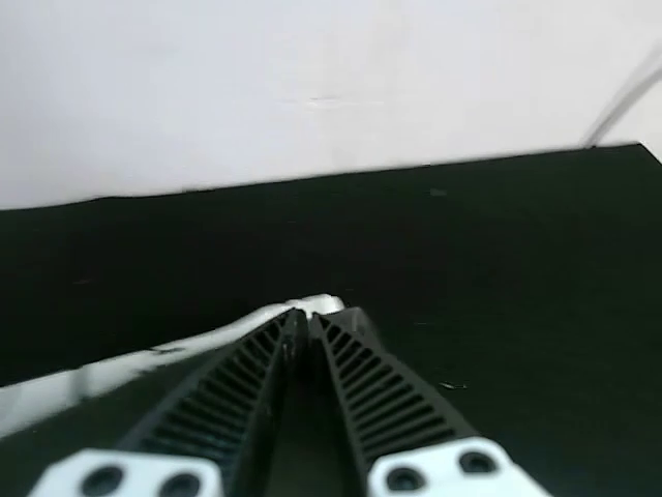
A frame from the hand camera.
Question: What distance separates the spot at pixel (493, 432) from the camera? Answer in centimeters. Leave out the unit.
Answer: 21.5

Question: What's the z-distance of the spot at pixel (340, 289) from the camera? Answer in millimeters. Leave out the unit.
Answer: 254

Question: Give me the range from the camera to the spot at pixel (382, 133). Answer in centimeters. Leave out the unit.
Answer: 31.5

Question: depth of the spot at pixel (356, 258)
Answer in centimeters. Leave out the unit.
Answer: 26.9

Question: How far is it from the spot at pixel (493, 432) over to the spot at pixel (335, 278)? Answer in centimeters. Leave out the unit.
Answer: 10.9

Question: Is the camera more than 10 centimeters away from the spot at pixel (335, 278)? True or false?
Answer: True

